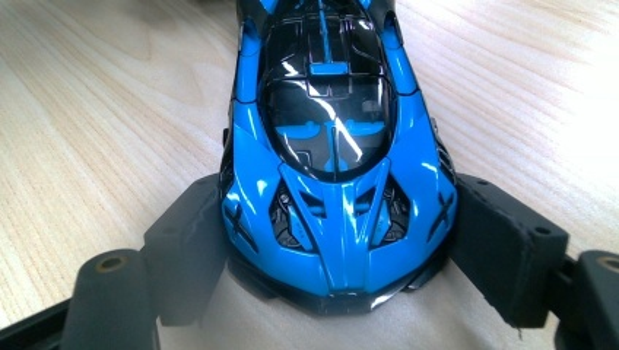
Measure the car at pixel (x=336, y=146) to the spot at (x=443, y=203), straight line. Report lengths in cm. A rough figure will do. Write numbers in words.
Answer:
three centimetres
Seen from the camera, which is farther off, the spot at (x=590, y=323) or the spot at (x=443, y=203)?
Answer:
the spot at (x=443, y=203)
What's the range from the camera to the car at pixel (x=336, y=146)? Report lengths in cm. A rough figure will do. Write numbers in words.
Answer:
eight centimetres
